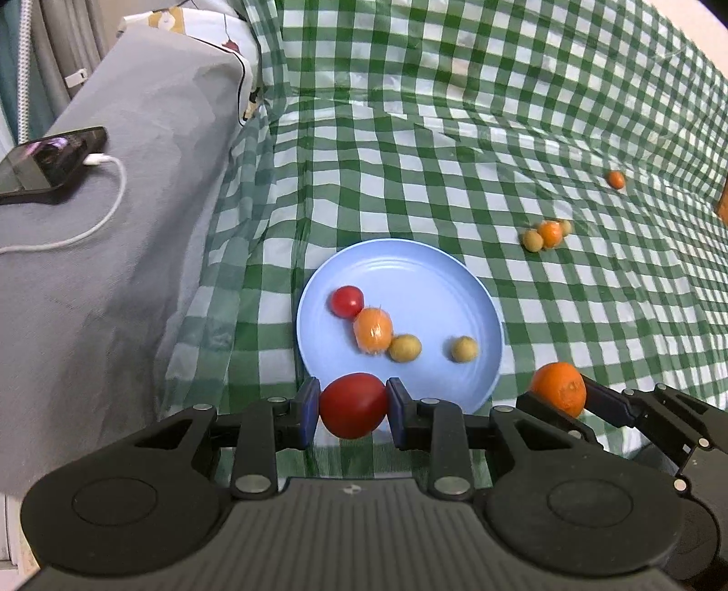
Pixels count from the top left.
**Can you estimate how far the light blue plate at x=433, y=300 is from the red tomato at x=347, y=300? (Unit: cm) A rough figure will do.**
9 cm

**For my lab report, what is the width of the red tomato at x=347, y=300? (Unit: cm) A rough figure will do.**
3 cm

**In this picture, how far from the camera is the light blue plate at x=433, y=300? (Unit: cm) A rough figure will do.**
34 cm

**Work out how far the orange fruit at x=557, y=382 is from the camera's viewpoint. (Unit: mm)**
159 mm

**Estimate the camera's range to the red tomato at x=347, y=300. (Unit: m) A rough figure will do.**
0.31 m

